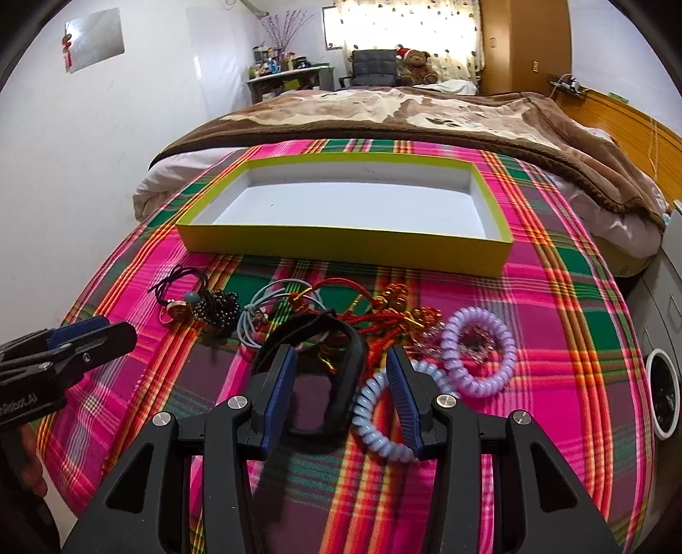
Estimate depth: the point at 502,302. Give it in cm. Depth: 15.6 centimetres.
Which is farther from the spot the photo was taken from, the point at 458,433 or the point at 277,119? The point at 277,119 is farther.
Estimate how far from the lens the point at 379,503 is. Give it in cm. 8.7 centimetres from the camera.
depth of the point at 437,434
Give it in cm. The camera is 6.6 centimetres from the point at 437,434.
